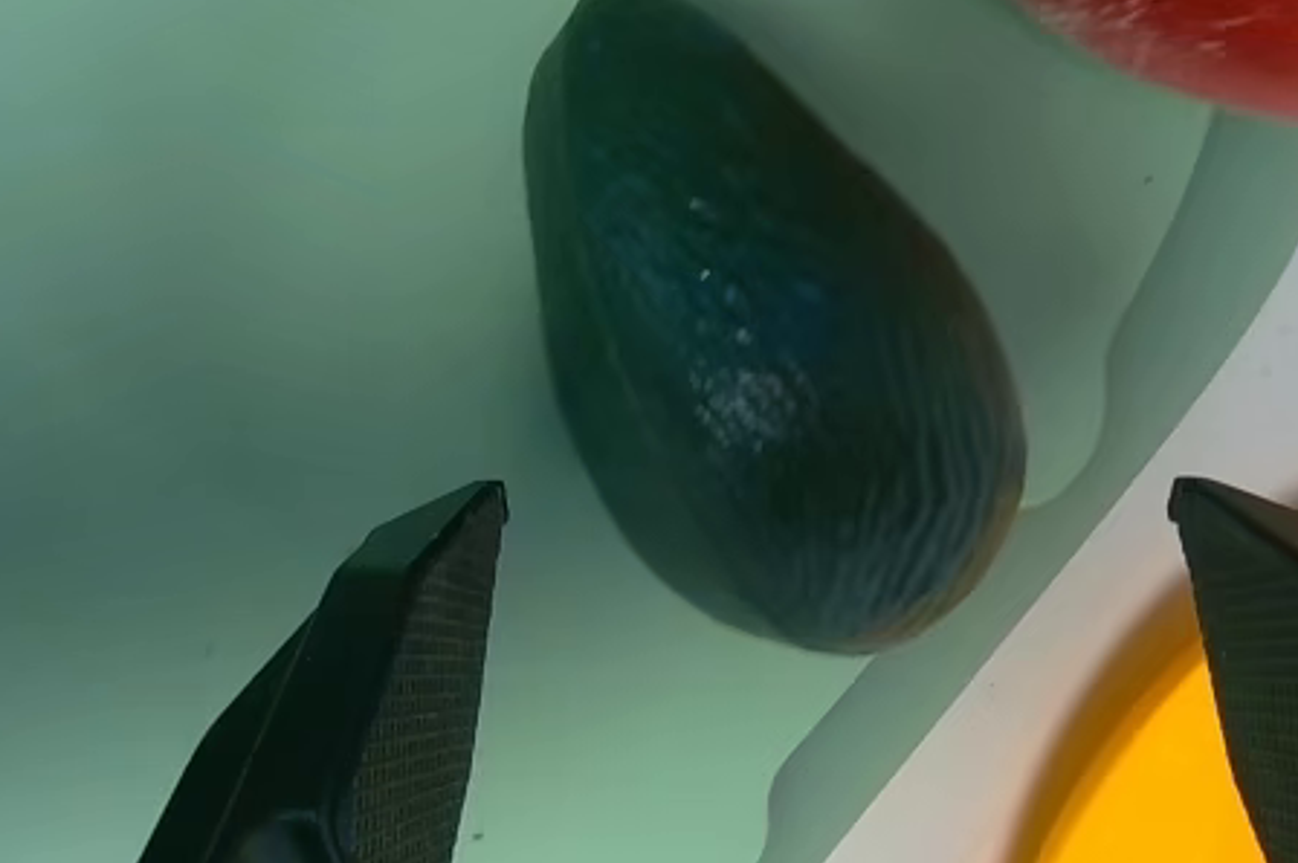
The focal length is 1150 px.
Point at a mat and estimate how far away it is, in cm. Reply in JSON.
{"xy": [126, 189], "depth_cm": 14.9}
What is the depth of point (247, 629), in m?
0.165
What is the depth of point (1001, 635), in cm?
21.3
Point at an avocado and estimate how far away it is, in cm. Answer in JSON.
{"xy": [763, 354], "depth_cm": 14.8}
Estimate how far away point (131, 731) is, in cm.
16.2
